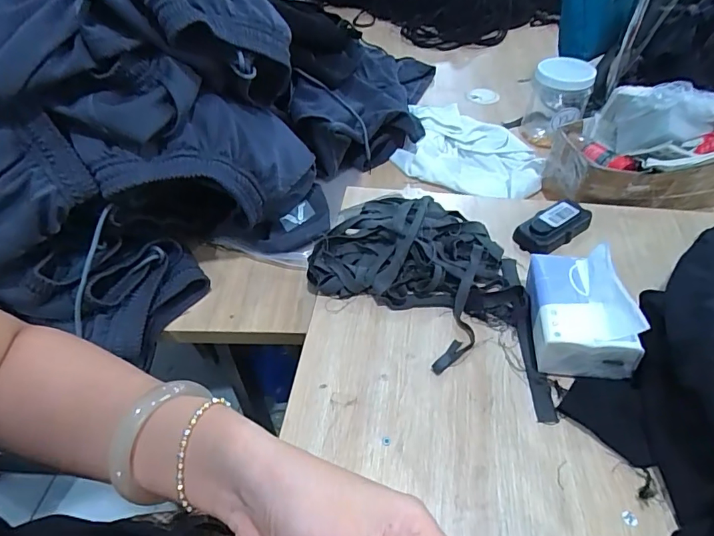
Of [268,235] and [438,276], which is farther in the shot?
[268,235]

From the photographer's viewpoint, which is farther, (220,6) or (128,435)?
(220,6)

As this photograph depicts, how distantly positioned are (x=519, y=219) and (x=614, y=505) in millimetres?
345

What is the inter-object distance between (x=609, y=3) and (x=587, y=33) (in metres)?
0.05

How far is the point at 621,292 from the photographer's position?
43.9 cm

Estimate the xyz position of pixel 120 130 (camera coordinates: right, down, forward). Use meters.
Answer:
(-0.252, -0.147, 0.501)

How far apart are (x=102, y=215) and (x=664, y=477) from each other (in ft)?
1.98

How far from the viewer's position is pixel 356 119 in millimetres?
763

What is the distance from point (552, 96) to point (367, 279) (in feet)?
1.69

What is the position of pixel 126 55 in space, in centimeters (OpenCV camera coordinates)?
(-24.5, -22.7, 50.1)

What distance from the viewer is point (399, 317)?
0.53 m

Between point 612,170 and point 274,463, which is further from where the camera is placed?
point 612,170

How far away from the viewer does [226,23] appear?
54.0 centimetres

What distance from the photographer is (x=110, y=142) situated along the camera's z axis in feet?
1.65

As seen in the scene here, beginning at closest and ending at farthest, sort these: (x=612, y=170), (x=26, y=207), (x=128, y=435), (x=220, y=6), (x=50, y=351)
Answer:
(x=128, y=435) → (x=50, y=351) → (x=26, y=207) → (x=220, y=6) → (x=612, y=170)

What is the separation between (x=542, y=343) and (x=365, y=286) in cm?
19.8

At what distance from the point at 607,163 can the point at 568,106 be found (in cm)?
20.4

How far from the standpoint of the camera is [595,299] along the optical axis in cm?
45.5

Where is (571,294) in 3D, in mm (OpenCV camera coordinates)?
(213, 26, 467)

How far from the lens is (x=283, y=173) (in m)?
0.61

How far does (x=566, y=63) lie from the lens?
0.81m

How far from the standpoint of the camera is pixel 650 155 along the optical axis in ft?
1.97

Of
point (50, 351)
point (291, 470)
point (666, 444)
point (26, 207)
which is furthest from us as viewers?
point (26, 207)
